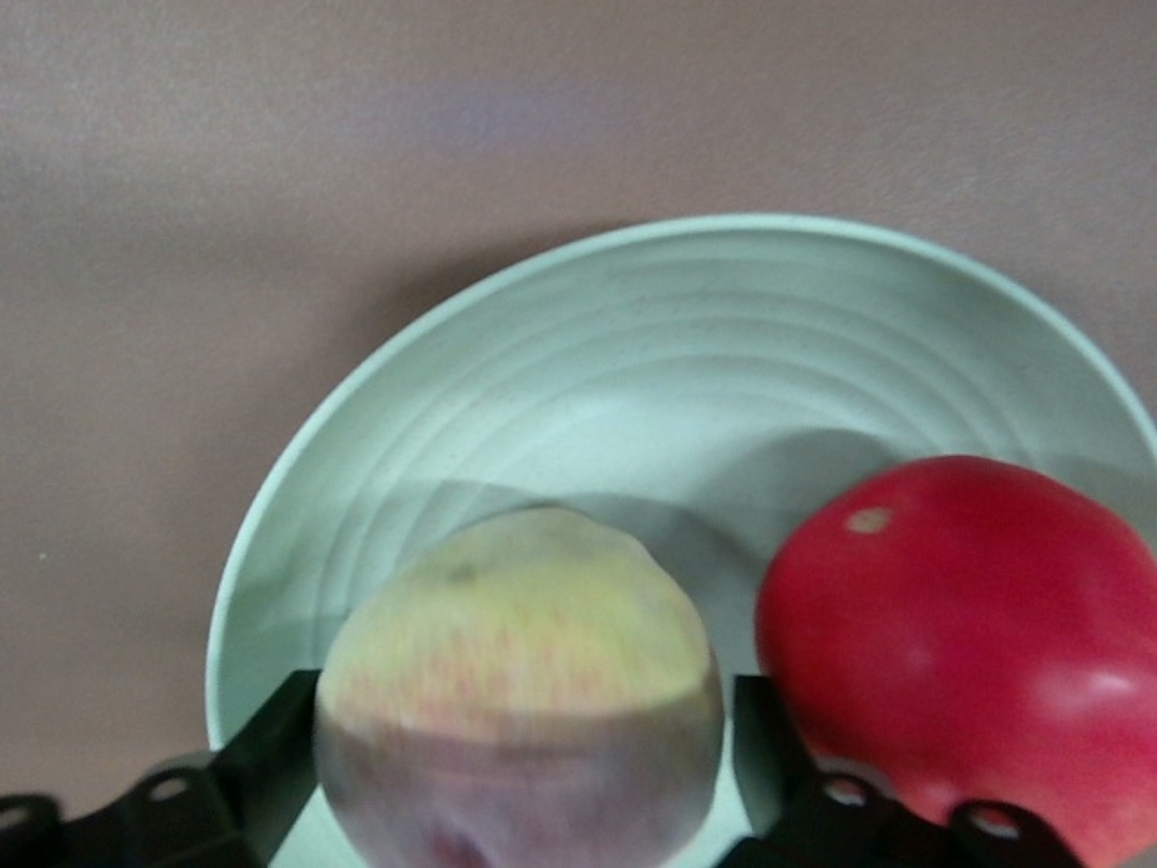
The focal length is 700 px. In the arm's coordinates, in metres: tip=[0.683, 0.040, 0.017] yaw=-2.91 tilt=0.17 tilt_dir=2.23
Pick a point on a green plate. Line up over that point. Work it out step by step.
Green plate: pixel (597, 362)
Where the gripper would land: (535, 643)
Offset right in the picture ~ 0.017 m
Offset up in the picture ~ 0.075 m
Picture right, in the arm's axes = (cos(yaw), sin(yaw)) = (cos(-2.91), sin(-2.91)) = (-0.973, -0.230)
Picture up, in the arm's axes = (-sin(yaw), cos(yaw)) = (0.230, -0.973)
Move = offset right * picture right + offset up * picture up = 0.017 * (-0.973, -0.230) + 0.075 * (0.230, -0.973) = (0.001, -0.077) m
Goal = tip + move = (0.683, 0.040) + (0.001, -0.077) = (0.684, -0.037) m
Length of the move = sqrt(0.001**2 + (-0.077)**2) = 0.077 m
Lined up before moving (within 0.02 m)? 0.077 >= 0.02, so no
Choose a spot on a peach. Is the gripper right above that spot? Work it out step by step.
Peach: pixel (521, 697)
Where the gripper would land: (535, 643)
Offset right in the picture ~ -0.002 m
Offset up in the picture ~ 0.029 m (measured in the arm's xy plane; from this camera angle, the point appears below the landing spot)
Picture right, in the arm's axes = (cos(yaw), sin(yaw)) = (cos(-2.91), sin(-2.91)) = (-0.973, -0.230)
Picture up, in the arm's axes = (-sin(yaw), cos(yaw)) = (0.230, -0.973)
Move = offset right * picture right + offset up * picture up = -0.002 * (-0.973, -0.230) + 0.029 * (0.230, -0.973) = (0.009, -0.028) m
Goal = tip + move = (0.683, 0.040) + (0.009, -0.028) = (0.692, 0.012) m
Length of the move = sqrt(0.009**2 + (-0.028)**2) = 0.029 m
Lined up (within 0.02 m)? 0.029 >= 0.02, so no
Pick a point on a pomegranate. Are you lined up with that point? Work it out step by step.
Pomegranate: pixel (968, 624)
Where the gripper would land: (535, 643)
Offset right in the picture ~ 0.069 m
Offset up in the picture ~ 0.042 m
Picture right, in the arm's axes = (cos(yaw), sin(yaw)) = (cos(-2.91), sin(-2.91)) = (-0.973, -0.230)
Picture up, in the arm's axes = (-sin(yaw), cos(yaw)) = (0.230, -0.973)
Move = offset right * picture right + offset up * picture up = 0.069 * (-0.973, -0.230) + 0.042 * (0.230, -0.973) = (-0.057, -0.057) m
Goal = tip + move = (0.683, 0.040) + (-0.057, -0.057) = (0.626, -0.017) m
Length of the move = sqrt((-0.057)**2 + (-0.057)**2) = 0.081 m
Lined up (within 0.02 m)? 0.081 >= 0.02, so no
